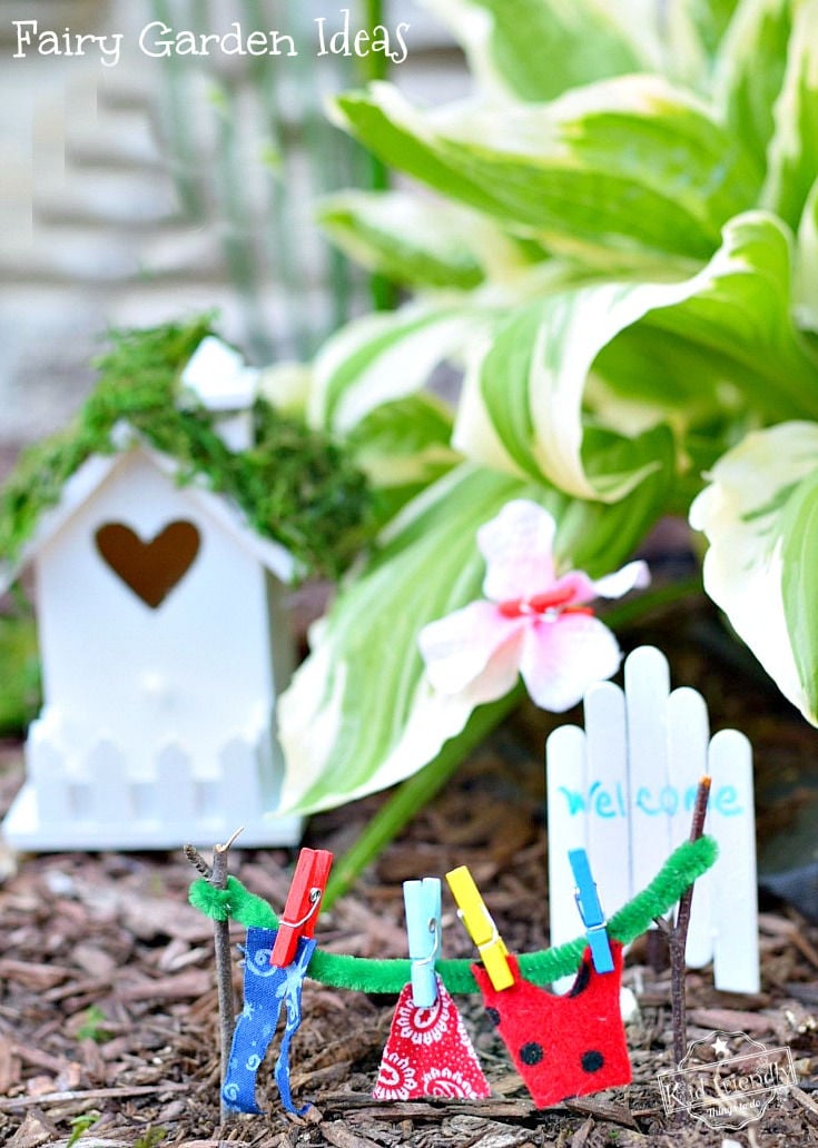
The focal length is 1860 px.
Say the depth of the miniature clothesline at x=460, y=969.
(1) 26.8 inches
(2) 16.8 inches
2
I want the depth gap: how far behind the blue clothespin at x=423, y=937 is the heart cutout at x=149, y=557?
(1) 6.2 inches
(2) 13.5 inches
1
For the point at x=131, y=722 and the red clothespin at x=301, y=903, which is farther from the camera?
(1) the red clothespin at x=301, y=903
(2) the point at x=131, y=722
2
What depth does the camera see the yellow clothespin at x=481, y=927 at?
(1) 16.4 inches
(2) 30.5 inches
1
